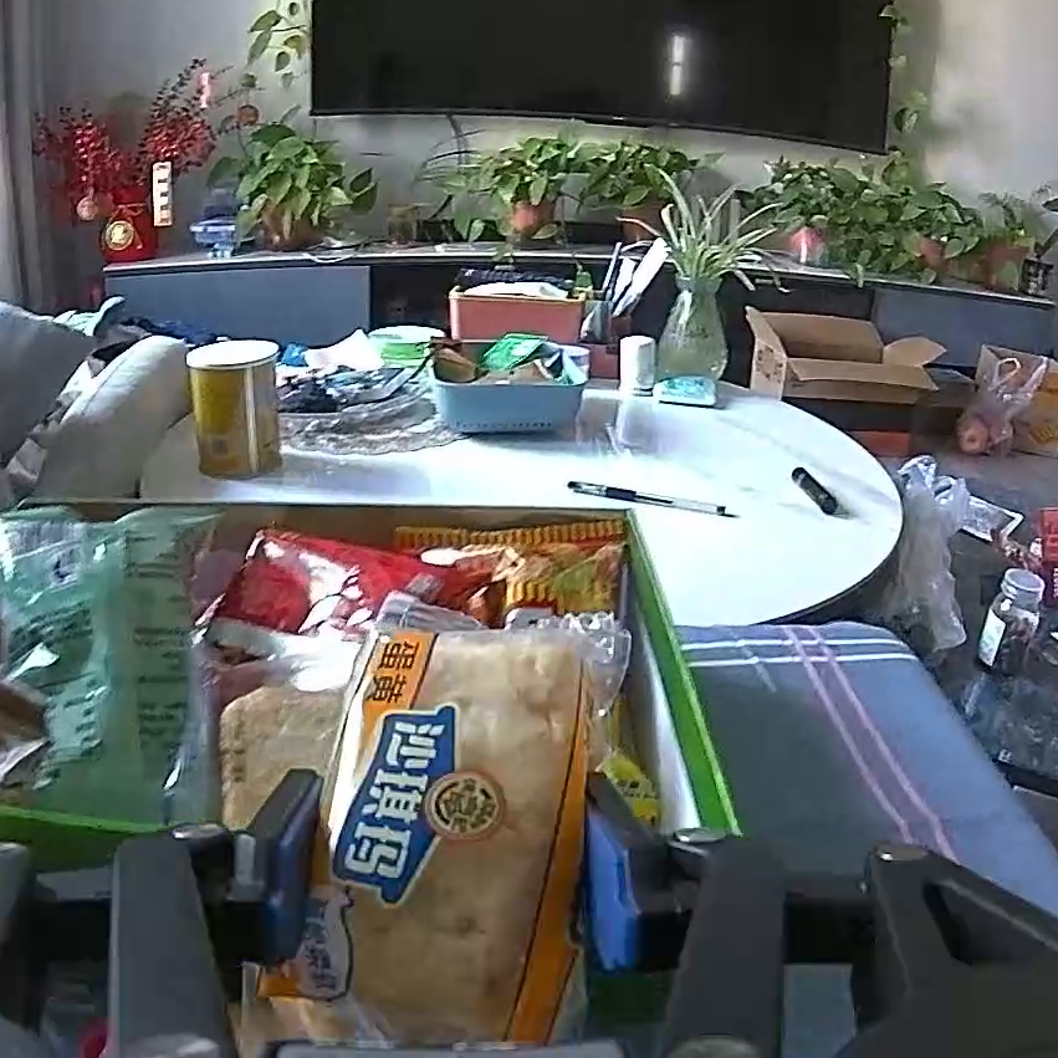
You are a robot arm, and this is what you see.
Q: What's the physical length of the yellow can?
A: ~130mm.
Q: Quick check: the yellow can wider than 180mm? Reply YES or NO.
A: NO.
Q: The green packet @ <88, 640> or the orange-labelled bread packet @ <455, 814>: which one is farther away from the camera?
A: The green packet.
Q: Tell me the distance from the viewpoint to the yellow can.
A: ~814mm.
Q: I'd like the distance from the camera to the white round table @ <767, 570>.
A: ~683mm.
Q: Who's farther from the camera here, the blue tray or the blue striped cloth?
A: The blue tray.
